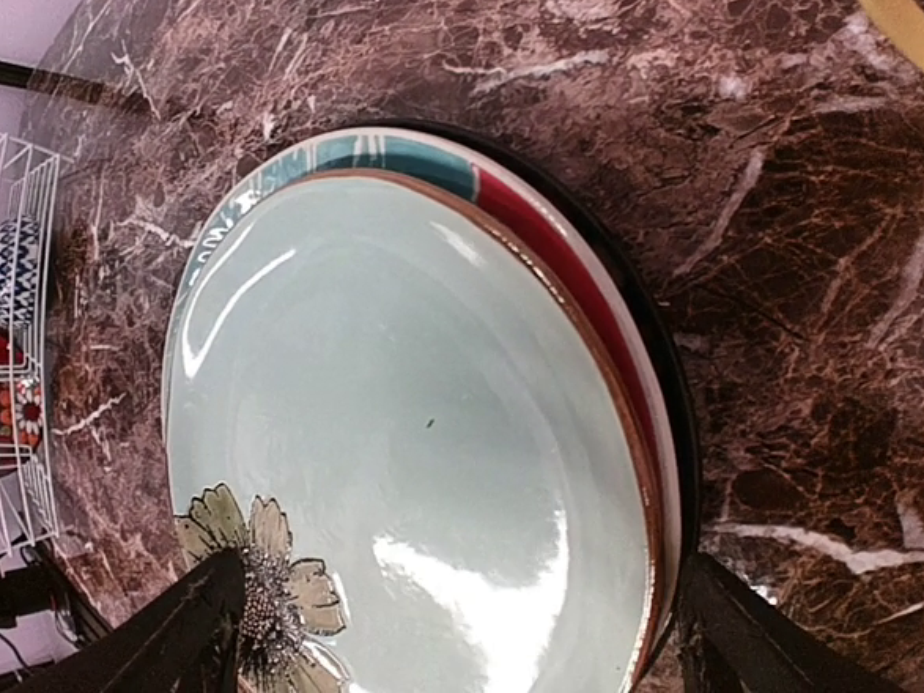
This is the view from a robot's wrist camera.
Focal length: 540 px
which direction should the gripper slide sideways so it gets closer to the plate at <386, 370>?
left

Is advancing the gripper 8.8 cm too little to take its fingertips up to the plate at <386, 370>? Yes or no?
no

